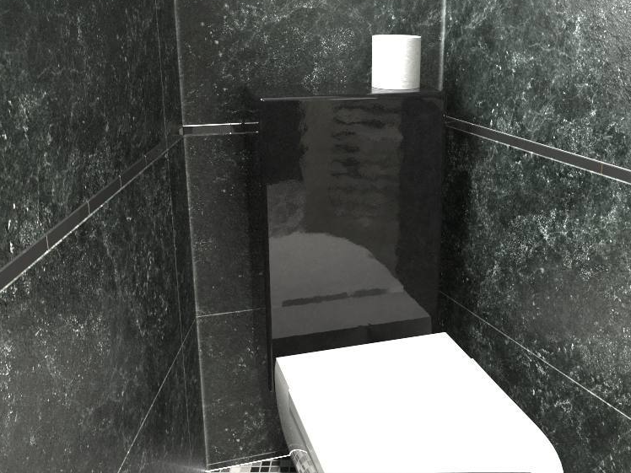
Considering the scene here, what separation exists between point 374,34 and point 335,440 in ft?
3.62

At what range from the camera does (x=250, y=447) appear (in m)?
2.34

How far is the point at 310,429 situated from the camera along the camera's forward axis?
5.20ft

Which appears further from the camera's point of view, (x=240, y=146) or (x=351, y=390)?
(x=240, y=146)

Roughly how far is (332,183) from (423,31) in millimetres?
547

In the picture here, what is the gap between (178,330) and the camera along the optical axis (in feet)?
6.41

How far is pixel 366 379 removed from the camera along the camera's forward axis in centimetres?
177

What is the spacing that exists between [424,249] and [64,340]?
105cm

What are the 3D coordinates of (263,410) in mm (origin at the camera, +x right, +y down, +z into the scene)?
(-158, 537, 2314)

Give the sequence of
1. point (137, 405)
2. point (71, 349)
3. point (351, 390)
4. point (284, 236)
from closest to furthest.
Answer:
point (71, 349)
point (137, 405)
point (351, 390)
point (284, 236)

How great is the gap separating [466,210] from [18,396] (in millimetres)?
1359

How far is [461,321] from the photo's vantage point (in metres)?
2.21

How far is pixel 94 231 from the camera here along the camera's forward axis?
4.43 ft

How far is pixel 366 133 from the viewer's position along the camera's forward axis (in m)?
1.86

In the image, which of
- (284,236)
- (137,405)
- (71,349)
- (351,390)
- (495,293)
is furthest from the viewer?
(495,293)

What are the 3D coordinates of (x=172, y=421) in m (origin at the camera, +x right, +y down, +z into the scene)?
(-0.36, 0.47, 1.90)

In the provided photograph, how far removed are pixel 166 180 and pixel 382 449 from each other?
0.82m

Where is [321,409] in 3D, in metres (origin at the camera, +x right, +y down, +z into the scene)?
(0.02, 0.39, 1.66)

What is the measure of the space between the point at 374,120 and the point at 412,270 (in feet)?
1.43

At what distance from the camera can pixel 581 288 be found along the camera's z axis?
5.54 feet

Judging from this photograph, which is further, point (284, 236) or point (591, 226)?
point (284, 236)

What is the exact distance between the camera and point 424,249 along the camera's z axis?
200 centimetres

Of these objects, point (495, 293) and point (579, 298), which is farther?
point (495, 293)
